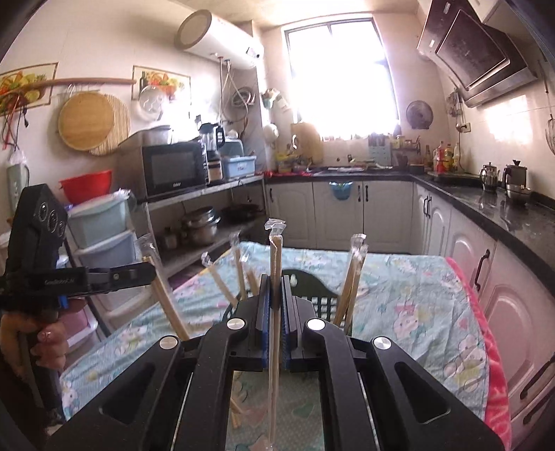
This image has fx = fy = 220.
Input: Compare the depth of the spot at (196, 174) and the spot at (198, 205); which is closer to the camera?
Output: The spot at (196, 174)
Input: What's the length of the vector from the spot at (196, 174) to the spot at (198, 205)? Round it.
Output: About 0.6 m
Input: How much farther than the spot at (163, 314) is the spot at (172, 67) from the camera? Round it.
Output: About 0.8 m
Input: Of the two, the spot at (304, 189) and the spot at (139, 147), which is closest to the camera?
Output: The spot at (139, 147)
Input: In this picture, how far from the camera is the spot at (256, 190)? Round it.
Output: About 1.9 m
